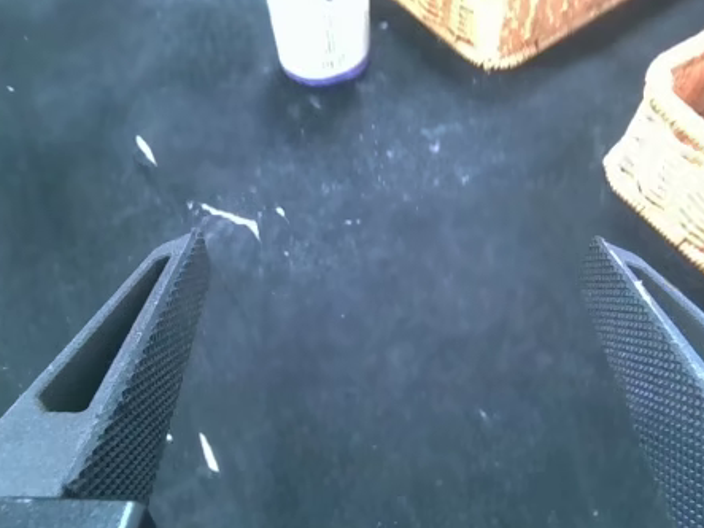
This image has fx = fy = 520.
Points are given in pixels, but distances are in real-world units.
- Report the point-to-point distance between pixel (x=129, y=229) and pixel (x=650, y=341). Use a full sentence.
- The straight-line distance between pixel (x=129, y=229) and pixel (x=650, y=341) is 30.1 centimeters.
- How much deeper does pixel (x=194, y=83) sit in the image than pixel (x=129, y=229)? Use a full sentence.
- The front-to-back separation from pixel (x=129, y=229) back to pixel (x=194, y=83) is 5.8 centimeters.
- Say whether pixel (x=696, y=255) is located less than 57 centimeters from the camera that shot this. (yes/no)
- yes
- Estimate depth: pixel (x=650, y=341). Use a full sentence.
- From the lens, pixel (x=650, y=341) is about 10.0 centimeters away.
- Tell me how far into the scene pixel (x=417, y=69) sits, measured from the camera. Use a full sentence.
- Seen from the camera, pixel (x=417, y=69) lies at a depth of 36.7 centimeters.
